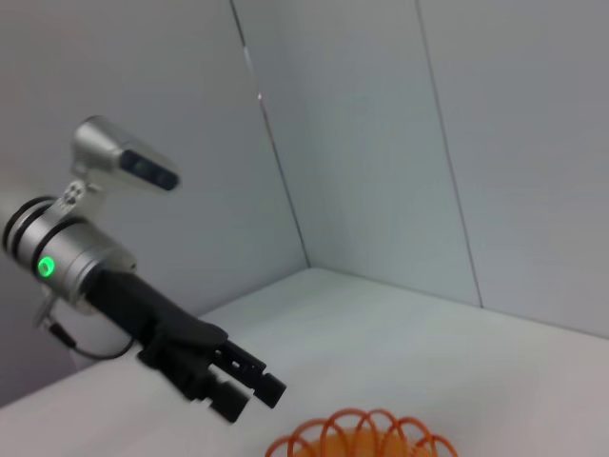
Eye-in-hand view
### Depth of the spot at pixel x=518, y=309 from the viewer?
0.618 m

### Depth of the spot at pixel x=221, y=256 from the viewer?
0.971 m

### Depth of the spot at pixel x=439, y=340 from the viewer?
0.627 m

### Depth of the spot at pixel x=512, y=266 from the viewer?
0.599 m

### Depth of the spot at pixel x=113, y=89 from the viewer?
0.867 m

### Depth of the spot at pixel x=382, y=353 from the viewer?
0.636 m

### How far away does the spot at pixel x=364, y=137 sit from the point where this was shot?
0.742 m

